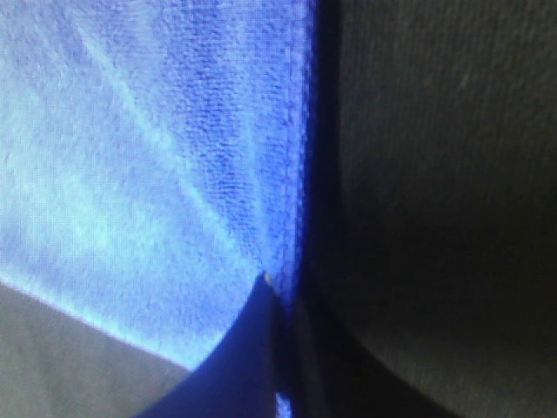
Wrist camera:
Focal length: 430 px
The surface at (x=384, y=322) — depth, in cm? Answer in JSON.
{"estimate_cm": 10.9}
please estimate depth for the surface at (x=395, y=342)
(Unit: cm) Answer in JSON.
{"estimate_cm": 11.0}
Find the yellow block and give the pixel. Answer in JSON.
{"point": null}
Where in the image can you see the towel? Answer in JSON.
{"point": [157, 157]}
